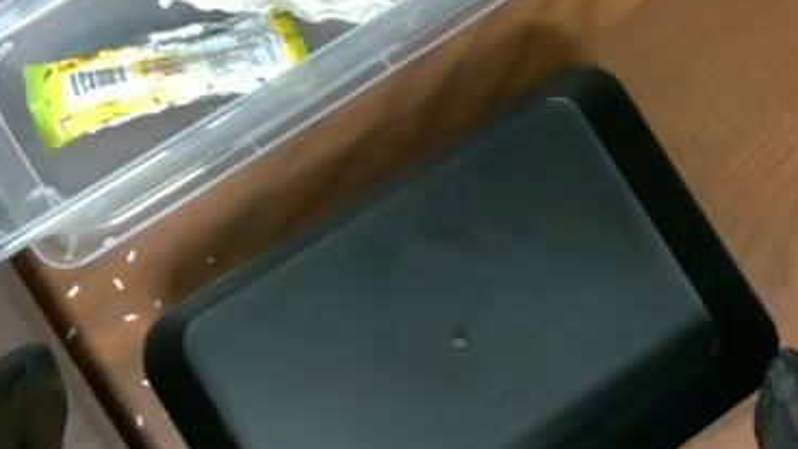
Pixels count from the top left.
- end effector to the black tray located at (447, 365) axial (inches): 8.6
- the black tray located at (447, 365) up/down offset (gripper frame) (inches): 7.2 down
